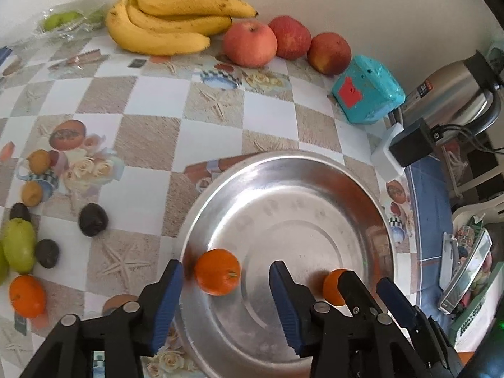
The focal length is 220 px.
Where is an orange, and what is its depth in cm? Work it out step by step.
Location: (217, 268)
Edges: (197, 282), (238, 262)
Size in pixels = √((238 − 197)² + (282 − 262)²) = 46 px
Real size ≈ 3.4 cm
Distance = focal length × real size / size in pixels = 220 × 3.4 / 46 = 16.3 cm
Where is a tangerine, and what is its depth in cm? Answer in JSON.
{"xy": [331, 293], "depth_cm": 17.2}
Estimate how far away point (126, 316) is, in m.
0.068
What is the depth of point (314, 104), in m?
0.264
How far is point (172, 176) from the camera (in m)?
0.201
